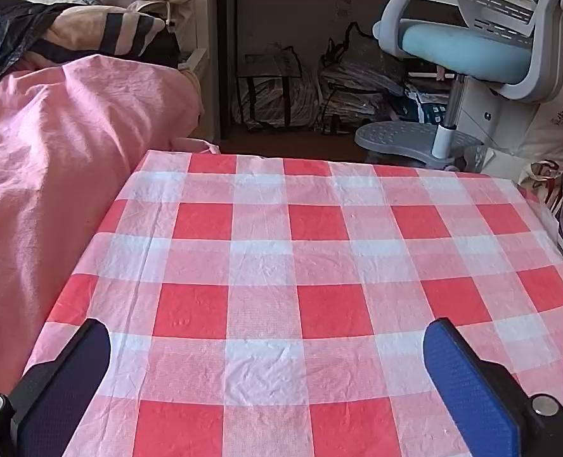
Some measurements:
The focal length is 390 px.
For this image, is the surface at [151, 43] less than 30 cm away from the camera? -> No
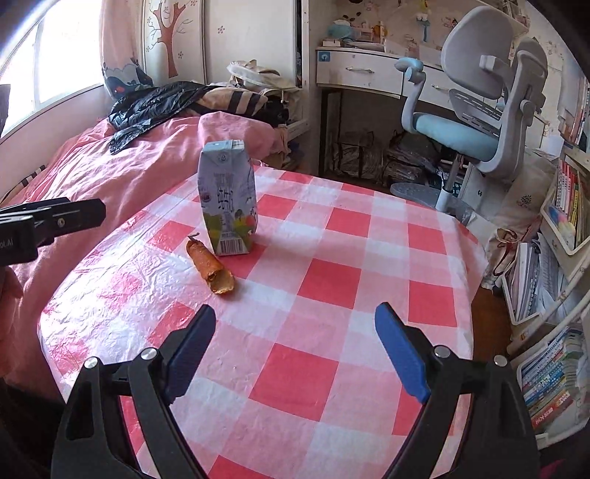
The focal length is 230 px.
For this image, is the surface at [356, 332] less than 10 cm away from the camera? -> No
